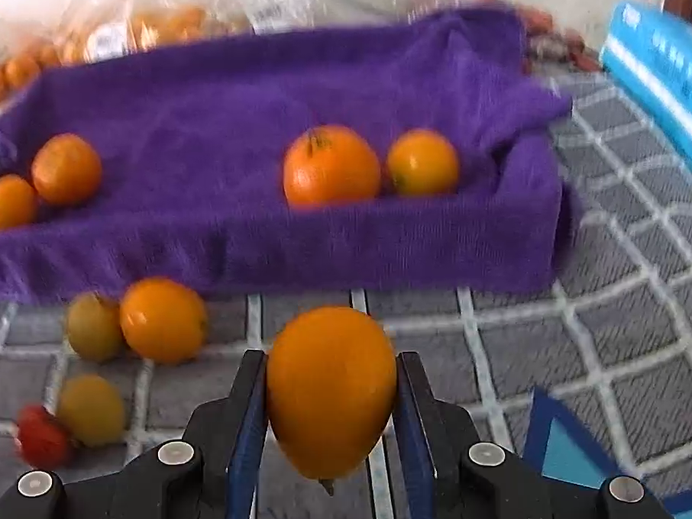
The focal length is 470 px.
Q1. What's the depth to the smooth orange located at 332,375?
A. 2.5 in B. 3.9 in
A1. B. 3.9 in

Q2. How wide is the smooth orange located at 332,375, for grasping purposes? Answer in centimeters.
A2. 2.9 cm

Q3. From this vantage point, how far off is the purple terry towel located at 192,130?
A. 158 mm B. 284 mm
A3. B. 284 mm

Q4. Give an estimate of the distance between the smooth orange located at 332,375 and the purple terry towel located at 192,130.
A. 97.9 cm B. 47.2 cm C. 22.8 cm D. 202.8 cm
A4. C. 22.8 cm

